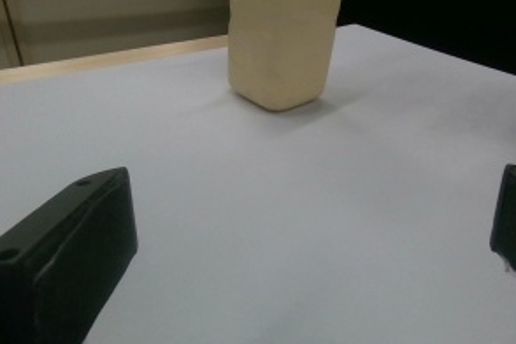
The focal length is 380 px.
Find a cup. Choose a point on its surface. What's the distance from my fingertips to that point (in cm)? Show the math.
Where the fingertips would meet: pixel (308, 181), depth ≈ 11.4 cm
Cup: pixel (281, 13), depth ≈ 31.5 cm
Forward = object depth − fingertip depth = 31.5 − 11.4 = 20.1 cm
Right of the fingertips ≈ -0.5 cm
Down from the fingertips ≈ -12.6 cm
Straight-line distance = √(forward² + right² + down²) = √(20.1² + (-0.5)² + (-12.6)²) = 23.7 cm
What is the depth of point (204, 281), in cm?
20.1
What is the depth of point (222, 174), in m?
0.28
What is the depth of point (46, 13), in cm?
129.9
